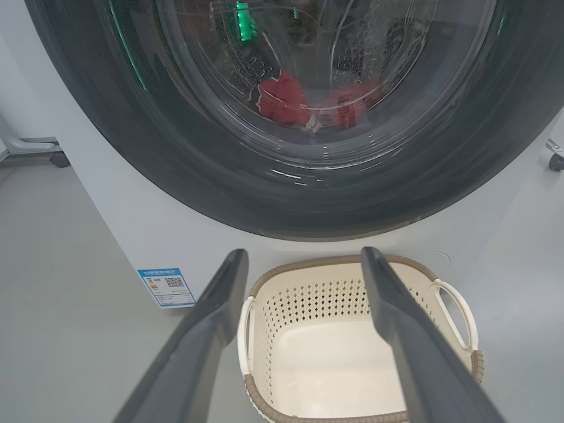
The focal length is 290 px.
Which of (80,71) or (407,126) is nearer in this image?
(80,71)

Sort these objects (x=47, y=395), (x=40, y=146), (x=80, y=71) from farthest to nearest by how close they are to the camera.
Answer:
(x=40, y=146) > (x=47, y=395) > (x=80, y=71)

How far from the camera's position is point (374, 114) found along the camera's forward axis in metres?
0.34

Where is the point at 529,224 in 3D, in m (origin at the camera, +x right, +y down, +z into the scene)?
(0.587, 0.033, 0.647)

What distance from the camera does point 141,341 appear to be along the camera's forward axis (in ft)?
1.57

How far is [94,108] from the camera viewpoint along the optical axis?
24.3 centimetres

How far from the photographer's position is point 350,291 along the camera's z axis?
1.488 feet

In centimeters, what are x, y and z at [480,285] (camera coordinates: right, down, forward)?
(37.4, 14.1, 52.6)

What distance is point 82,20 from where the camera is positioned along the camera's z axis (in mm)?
212

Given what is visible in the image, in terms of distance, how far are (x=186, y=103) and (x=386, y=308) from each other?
0.884ft

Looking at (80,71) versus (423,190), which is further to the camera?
(423,190)

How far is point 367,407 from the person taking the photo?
384mm

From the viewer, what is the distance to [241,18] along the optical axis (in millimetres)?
309

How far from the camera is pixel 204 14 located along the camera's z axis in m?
0.28

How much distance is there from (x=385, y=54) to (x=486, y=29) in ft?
0.33

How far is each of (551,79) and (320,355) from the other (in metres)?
0.43

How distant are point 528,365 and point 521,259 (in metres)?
0.24

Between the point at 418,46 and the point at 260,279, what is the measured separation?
33.7 centimetres

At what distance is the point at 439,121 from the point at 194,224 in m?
0.31

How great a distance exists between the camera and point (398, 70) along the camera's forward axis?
313mm

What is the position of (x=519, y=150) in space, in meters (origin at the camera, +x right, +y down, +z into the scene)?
(0.231, -0.059, 0.264)

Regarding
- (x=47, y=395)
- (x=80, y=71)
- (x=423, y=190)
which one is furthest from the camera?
(x=47, y=395)
